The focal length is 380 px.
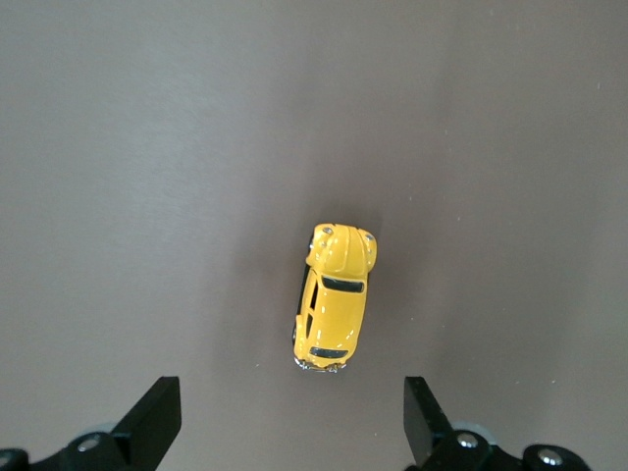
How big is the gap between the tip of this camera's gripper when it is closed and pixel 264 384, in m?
0.141

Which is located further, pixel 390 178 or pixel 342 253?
pixel 390 178

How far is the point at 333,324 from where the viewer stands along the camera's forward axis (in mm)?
259

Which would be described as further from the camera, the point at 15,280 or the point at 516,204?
the point at 516,204

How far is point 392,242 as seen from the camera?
0.293m

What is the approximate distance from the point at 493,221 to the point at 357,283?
12.7cm

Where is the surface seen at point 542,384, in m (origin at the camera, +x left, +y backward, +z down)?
(-0.198, -0.332, 0.127)

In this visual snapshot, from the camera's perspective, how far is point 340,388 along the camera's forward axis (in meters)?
0.304

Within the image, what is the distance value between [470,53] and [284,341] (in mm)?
257

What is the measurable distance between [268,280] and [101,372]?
13.7 centimetres

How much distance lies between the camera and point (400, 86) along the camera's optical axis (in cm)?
27.6

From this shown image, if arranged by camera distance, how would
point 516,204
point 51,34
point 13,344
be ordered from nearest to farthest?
1. point 51,34
2. point 13,344
3. point 516,204

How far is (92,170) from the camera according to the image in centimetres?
25.2

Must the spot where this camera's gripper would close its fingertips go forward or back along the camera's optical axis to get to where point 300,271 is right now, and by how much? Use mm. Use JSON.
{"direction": "forward", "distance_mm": 121}

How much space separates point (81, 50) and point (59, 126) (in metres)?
0.050

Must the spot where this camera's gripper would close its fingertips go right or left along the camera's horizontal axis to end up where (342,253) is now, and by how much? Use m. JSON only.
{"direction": "right", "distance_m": 0.028}

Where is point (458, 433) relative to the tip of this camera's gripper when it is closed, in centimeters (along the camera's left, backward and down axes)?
(-5.1, 5.7, -0.7)

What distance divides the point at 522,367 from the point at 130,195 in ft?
1.125

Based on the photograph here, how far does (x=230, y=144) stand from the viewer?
264 mm

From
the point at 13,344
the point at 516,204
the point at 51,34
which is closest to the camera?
the point at 51,34

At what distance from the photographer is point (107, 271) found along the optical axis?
0.263 metres

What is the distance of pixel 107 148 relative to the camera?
0.826 ft

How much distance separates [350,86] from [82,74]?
17.7 cm

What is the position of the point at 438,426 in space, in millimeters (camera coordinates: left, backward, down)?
(-37, -114, 56)

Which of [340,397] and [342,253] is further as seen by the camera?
[340,397]

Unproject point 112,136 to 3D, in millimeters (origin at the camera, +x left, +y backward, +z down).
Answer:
(136, -251, -69)

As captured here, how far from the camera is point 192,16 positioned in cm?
24.8
